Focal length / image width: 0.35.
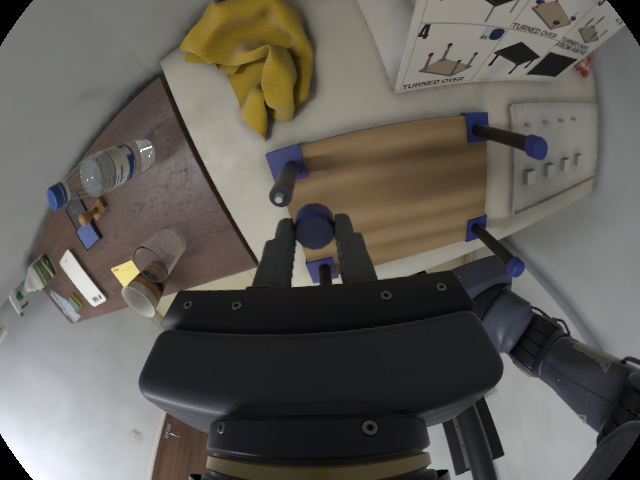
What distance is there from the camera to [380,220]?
362 mm

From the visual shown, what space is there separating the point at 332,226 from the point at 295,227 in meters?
0.025

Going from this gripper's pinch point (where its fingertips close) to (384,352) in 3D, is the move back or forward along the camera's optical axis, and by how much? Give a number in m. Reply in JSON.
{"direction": "back", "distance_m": 0.112}

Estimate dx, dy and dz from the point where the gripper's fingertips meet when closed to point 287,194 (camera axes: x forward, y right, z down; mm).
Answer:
(42, -26, -33)

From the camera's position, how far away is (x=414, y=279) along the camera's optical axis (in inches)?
2.95

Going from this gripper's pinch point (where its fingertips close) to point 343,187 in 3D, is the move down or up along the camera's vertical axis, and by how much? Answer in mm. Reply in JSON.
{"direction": "up", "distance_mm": 70}

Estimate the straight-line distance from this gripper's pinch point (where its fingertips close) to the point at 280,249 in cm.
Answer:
4.7

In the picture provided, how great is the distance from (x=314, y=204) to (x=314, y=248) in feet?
0.104

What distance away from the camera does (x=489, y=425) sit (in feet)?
1.024

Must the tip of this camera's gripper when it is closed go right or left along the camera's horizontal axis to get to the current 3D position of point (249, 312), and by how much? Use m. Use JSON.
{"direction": "left", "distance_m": 0.019}

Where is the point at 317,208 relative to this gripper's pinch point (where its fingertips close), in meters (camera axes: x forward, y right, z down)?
(-0.009, 0.002, -0.013)

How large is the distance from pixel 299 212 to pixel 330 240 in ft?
0.098

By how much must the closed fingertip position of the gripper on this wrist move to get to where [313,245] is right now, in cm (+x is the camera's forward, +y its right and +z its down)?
(-0.5, -0.1, 1.3)

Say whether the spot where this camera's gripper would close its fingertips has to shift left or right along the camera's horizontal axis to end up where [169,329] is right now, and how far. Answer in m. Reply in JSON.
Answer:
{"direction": "left", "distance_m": 0.050}

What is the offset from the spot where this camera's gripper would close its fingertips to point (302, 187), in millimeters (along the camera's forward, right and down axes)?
(165, -22, -69)

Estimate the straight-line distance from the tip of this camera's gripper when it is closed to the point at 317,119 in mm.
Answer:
207

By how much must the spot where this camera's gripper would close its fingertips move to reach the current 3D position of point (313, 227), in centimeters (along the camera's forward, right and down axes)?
(-1.2, 0.0, 0.0)

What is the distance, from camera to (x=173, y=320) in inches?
2.56

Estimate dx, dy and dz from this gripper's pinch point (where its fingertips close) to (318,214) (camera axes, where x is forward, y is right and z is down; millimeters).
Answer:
(-15, 3, -8)

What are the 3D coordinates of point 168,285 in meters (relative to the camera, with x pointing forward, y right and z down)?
(0.473, -0.383, 0.115)
